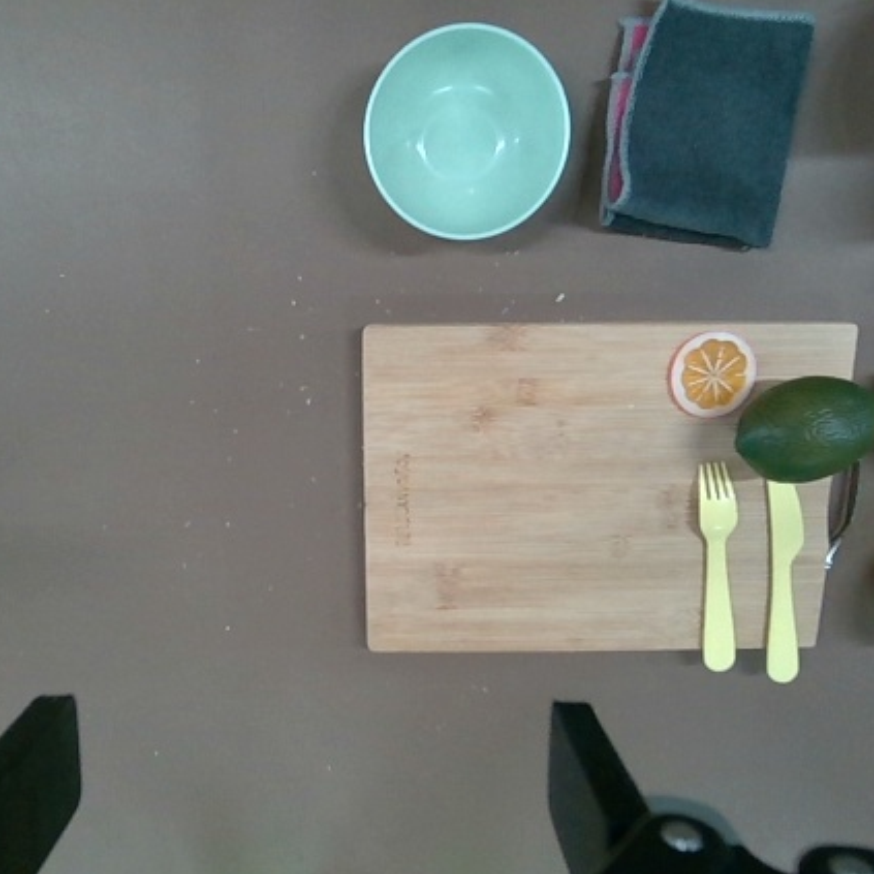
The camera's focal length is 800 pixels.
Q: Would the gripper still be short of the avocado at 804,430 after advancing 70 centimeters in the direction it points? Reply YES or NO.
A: NO
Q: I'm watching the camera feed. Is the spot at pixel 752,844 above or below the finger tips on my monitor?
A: below
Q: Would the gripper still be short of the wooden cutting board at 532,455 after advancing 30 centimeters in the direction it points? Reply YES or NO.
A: YES
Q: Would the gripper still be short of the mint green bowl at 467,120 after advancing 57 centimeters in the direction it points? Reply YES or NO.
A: NO
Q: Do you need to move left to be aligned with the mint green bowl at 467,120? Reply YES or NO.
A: NO
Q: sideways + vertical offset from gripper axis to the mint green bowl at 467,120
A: right by 72 millimeters; up by 212 millimeters
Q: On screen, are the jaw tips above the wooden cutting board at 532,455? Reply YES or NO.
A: NO
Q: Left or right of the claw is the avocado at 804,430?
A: right
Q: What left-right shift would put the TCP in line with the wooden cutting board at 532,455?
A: right by 122 millimeters
